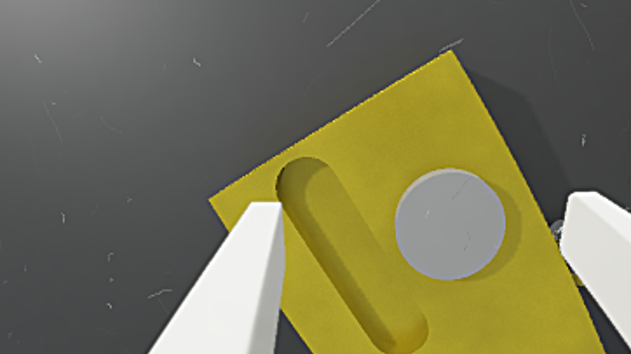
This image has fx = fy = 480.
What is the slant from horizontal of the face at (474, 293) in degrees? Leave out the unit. 0
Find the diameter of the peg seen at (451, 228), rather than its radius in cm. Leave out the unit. 5.0
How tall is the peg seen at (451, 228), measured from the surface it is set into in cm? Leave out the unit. 1.1
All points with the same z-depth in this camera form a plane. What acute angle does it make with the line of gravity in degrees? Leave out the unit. 77
